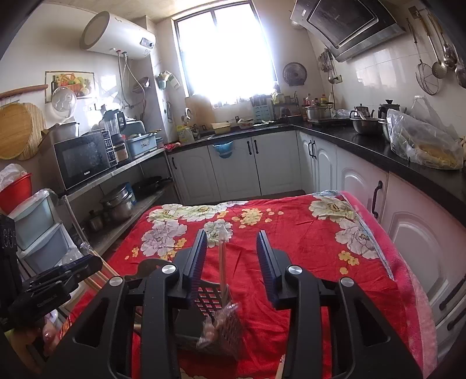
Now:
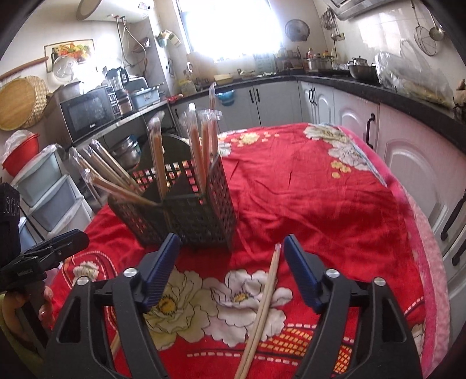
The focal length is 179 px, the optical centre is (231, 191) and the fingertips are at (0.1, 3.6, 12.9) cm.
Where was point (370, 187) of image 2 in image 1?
[377, 284]
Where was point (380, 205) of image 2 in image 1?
[385, 305]
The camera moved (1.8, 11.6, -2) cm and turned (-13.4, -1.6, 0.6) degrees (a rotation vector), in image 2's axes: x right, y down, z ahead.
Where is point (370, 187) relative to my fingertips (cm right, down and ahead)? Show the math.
In image 1: (377, 284)
Lens distortion: too large to triangulate
Depth by eye ≈ 24.0 cm
Right of the camera ≈ 23.9 cm
Down from the camera ≈ -0.8 cm
Offset = (right, down, depth) - fingertips = (23.9, -0.8, 24.0) - (0.1, 3.6, 12.9) = (23.8, -4.4, 11.1) cm
Would the fingertips close on that exact spot? no
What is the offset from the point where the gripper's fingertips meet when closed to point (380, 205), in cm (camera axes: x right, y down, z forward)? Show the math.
In image 1: (385, 305)
Lens distortion: too large to triangulate
Depth by eye ≈ 20.9 cm
Right of the camera ≈ 23.4 cm
Down from the camera ≈ 2.2 cm
Offset = (right, down, depth) - fingertips = (23.4, 2.2, 20.9) - (0.1, 3.6, 12.9) = (23.3, -1.4, 8.0) cm
Would the fingertips close on that exact spot? no
